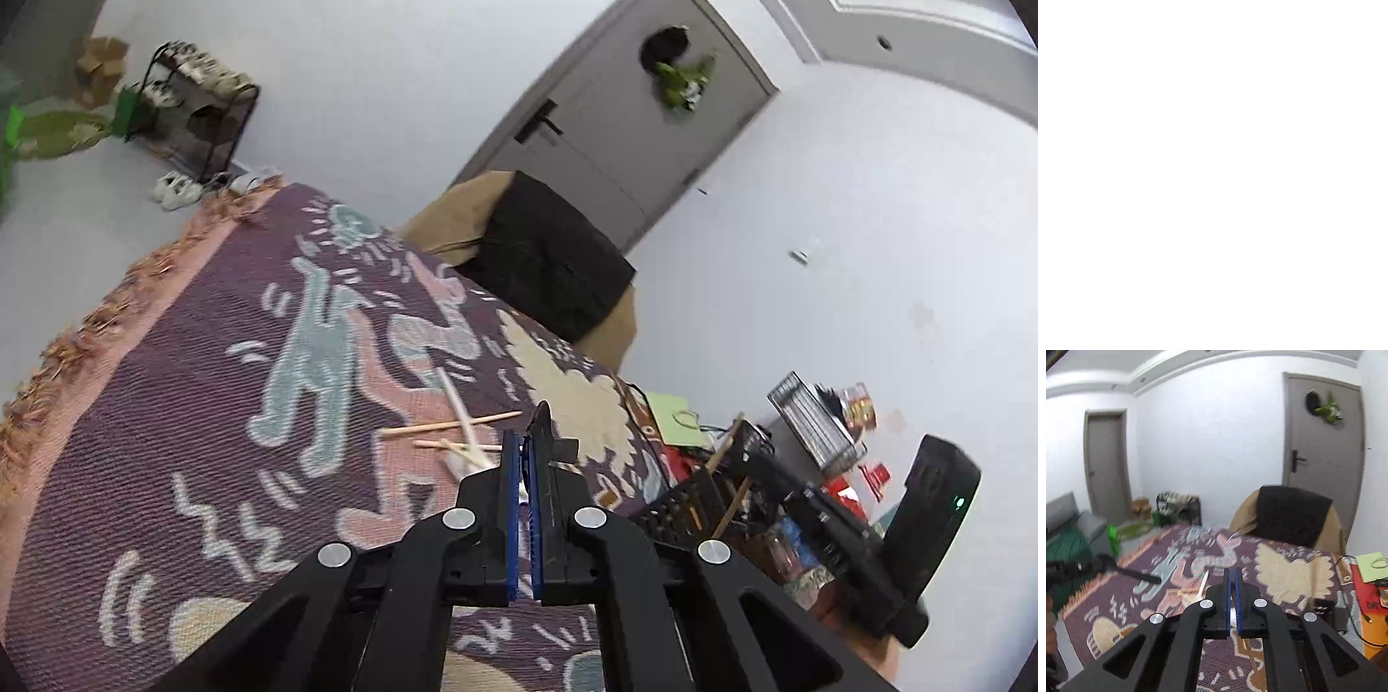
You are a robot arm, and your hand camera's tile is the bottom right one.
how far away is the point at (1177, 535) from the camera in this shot ~0.634 m
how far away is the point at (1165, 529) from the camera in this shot ~2.345 m
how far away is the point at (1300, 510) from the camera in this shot ~0.574 m
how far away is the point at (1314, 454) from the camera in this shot ~1.307 m
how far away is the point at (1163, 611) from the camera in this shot ~0.308 m
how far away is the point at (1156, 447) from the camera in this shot ~2.128 m
